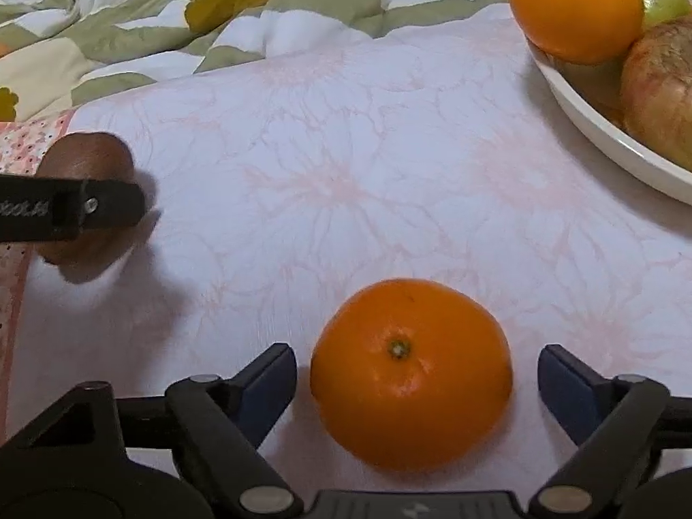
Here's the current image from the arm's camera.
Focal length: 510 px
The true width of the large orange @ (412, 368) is 53 millimetres.
